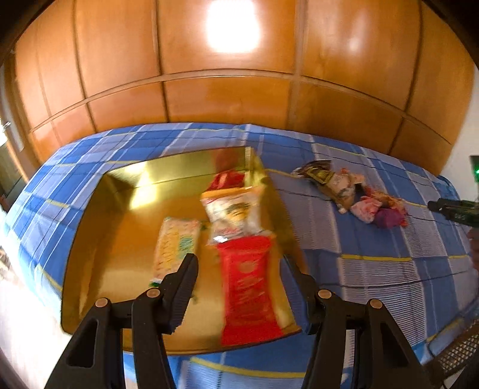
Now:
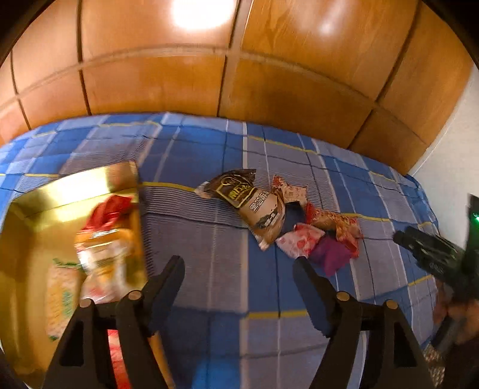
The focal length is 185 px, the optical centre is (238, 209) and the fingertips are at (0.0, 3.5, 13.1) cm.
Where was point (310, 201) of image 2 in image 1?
[368, 185]
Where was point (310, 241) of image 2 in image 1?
[374, 207]
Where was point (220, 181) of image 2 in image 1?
[308, 167]
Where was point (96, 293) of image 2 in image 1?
[229, 231]
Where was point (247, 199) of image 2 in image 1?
[330, 178]
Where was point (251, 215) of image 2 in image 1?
[334, 188]
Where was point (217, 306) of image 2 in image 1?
[320, 247]
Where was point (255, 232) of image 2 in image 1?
[337, 200]
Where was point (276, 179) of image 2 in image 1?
[343, 170]
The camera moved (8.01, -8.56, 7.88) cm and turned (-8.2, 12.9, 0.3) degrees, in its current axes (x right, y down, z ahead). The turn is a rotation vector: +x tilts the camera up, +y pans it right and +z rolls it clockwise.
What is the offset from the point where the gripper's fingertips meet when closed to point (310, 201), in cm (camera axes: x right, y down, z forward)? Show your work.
Same point in image 1: (368, 185)
Lens distortion: too large to triangulate
Estimated depth ≈ 29.1 cm
Right of the camera ≈ 12.1 cm
Down from the camera ≈ -1.2 cm
From the fingertips = (right, down, depth) − fingertips = (12.1, -1.2, 29.1) − (0.0, 3.5, 13.1) = (12.1, -4.7, 16.0) cm
Between the fingers? no
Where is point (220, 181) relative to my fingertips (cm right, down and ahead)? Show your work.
Same point in image 1: (308, 167)
Lens distortion: too large to triangulate
Estimated depth ≈ 23.8 cm
Right of the camera = (x − centre x) × depth ÷ focal length = (220 − 238) × 23.8 ÷ 185 = -2.3 cm
Down from the camera = (y − centre y) × depth ÷ focal length = (181 − 209) × 23.8 ÷ 185 = -3.6 cm
From the fingertips = (right, down, depth) − fingertips = (-2.3, -3.6, 23.8) − (0.0, 3.5, 13.1) = (-2.3, -7.1, 10.7) cm
Between the fingers? no
